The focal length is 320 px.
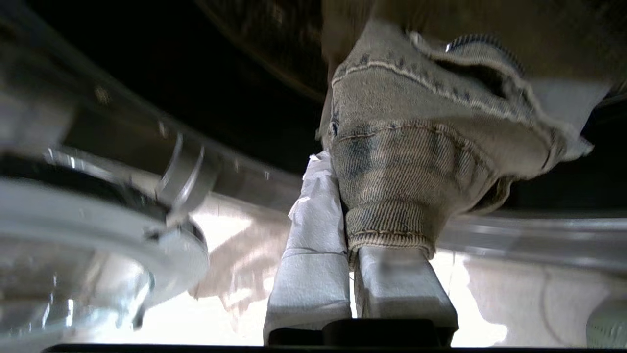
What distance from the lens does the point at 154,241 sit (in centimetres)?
31.5

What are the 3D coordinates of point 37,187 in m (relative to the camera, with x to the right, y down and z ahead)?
(-0.185, 0.004, 0.211)

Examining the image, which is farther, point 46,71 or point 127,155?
point 127,155

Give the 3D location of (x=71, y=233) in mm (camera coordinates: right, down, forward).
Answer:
(-196, 42, 255)

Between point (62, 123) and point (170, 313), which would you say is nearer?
point (62, 123)

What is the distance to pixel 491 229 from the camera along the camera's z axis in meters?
0.34

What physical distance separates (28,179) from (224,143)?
0.462 feet

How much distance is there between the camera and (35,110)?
0.20 metres

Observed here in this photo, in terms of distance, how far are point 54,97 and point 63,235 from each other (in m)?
0.11

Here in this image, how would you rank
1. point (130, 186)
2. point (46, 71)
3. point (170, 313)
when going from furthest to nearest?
point (170, 313)
point (130, 186)
point (46, 71)

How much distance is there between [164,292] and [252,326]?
1.423 feet

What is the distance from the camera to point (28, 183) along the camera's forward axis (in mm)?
208

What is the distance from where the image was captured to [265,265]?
32.33 inches

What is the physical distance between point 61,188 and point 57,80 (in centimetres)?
7.4

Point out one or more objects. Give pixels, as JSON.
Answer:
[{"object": "laundry", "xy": [422, 138]}]

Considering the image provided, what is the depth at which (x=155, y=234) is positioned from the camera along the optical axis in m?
0.30

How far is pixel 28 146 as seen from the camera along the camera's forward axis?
0.688 ft

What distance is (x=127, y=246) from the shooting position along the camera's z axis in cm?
30.0
